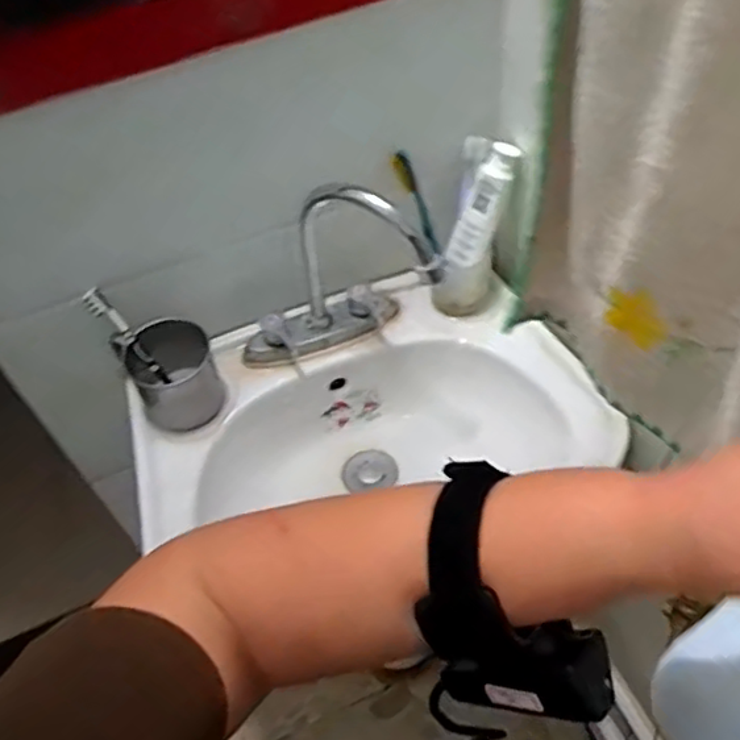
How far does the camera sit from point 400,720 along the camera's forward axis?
1.351 meters

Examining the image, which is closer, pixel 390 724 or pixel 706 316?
pixel 706 316

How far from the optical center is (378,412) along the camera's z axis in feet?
3.037

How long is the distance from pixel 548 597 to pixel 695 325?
0.193 m

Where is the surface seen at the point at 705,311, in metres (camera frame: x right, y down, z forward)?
(0.173, -0.030, 0.394)

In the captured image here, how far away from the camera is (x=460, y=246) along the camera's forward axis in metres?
0.847

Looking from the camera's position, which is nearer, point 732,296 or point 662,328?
point 732,296

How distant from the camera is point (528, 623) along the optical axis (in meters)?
0.302

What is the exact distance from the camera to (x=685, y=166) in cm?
34.2

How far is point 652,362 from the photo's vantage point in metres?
0.453

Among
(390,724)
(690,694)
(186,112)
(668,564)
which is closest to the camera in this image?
(668,564)

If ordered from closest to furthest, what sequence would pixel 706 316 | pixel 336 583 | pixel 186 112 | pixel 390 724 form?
1. pixel 336 583
2. pixel 706 316
3. pixel 186 112
4. pixel 390 724

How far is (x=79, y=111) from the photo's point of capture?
64.3 cm

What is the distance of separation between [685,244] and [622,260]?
5.6 cm

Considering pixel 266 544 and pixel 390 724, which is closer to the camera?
pixel 266 544

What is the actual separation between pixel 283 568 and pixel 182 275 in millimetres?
554

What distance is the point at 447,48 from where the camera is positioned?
28.80 inches

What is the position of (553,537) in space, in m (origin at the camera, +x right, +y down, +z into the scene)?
(0.067, 0.061, 0.276)

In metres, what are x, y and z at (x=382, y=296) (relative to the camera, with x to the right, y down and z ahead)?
(0.015, -0.086, 0.901)

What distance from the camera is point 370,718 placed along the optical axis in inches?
53.43

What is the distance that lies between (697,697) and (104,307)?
65.0 centimetres

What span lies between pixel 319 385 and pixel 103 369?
0.804ft

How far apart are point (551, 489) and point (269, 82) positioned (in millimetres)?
533
